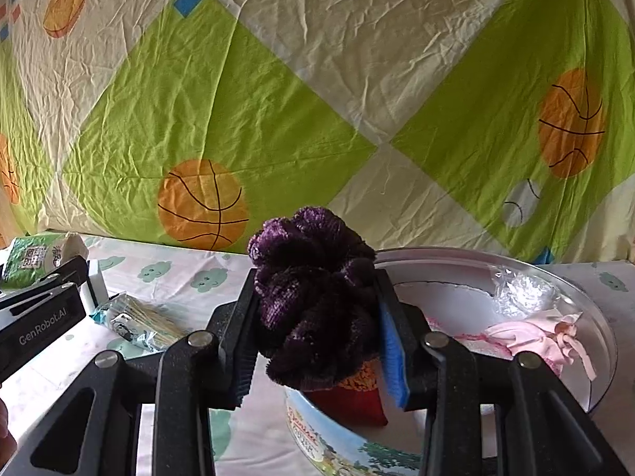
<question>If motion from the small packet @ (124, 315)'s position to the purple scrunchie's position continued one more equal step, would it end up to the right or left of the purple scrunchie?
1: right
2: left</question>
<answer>1</answer>
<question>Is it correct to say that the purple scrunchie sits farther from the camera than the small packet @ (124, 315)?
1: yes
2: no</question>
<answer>2</answer>
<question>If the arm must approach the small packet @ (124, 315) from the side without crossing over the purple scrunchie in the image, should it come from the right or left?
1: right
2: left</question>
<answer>2</answer>
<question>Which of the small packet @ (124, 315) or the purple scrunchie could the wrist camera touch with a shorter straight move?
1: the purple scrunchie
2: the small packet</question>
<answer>1</answer>
